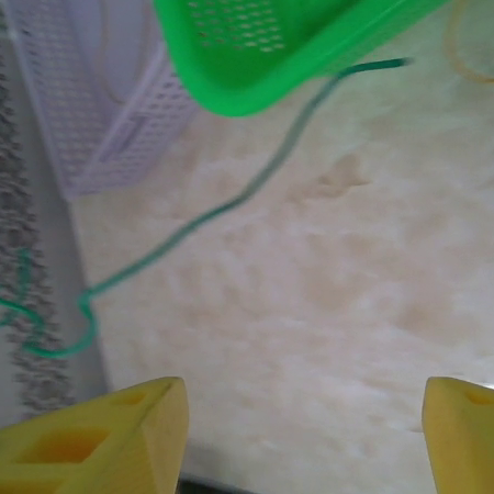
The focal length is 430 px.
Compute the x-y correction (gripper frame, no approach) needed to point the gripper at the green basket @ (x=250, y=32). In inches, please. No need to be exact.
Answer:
Left by 1 in; up by 3 in.
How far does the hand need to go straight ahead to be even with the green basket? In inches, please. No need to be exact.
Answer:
11 in.
